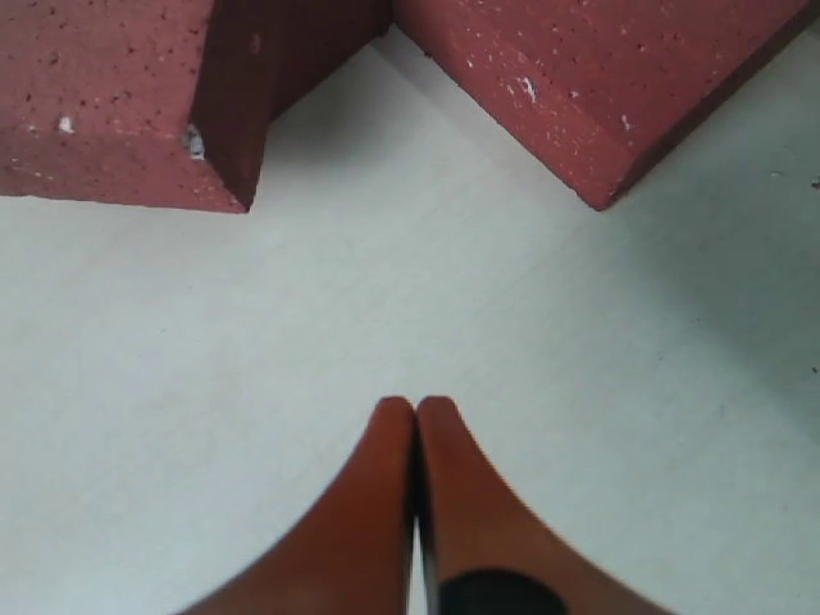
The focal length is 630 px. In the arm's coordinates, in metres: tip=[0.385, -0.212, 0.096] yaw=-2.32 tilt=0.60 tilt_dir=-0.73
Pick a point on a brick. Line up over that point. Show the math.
Brick: at (598, 83)
Where the gripper would land: (416, 441)
Error right in the image: about 0.059 m
Error up in the image: about 0.112 m
Image right, in the arm's axes = (cos(yaw), sin(yaw)) = (cos(-2.32), sin(-2.32)) = (-0.681, -0.732)
Image up, in the arm's axes = (-sin(yaw), cos(yaw)) = (0.732, -0.681)
Move = error right * image right + error up * image up = 0.059 * (-0.681, -0.732) + 0.112 * (0.732, -0.681) = (0.042, -0.119) m
New position = tip + move = (0.385, -0.212) + (0.042, -0.119) = (0.427, -0.331) m
Distance to move = sqrt(0.042^2 + (-0.119)^2) = 0.126 m
Lined up before moving (within 0.02 m)? 0.126 >= 0.02, so no
